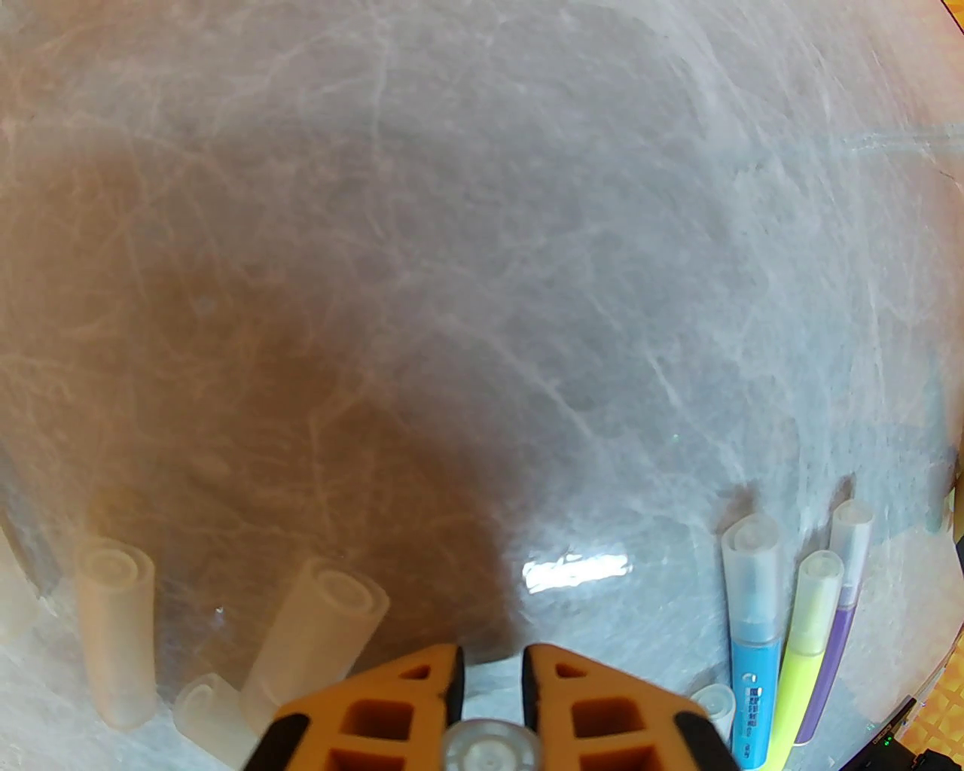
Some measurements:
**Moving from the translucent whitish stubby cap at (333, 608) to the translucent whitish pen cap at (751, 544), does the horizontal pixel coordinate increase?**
yes

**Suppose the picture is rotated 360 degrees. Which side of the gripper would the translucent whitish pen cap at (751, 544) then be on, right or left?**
right

